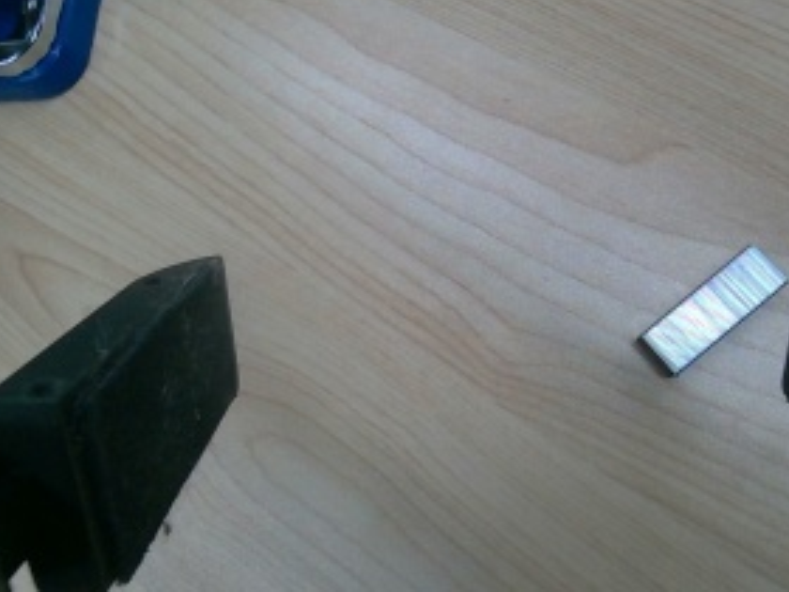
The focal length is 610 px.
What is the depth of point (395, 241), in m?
0.17
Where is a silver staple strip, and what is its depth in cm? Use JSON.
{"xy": [745, 283], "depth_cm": 14.8}
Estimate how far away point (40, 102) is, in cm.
20.2
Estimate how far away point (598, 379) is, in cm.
15.4
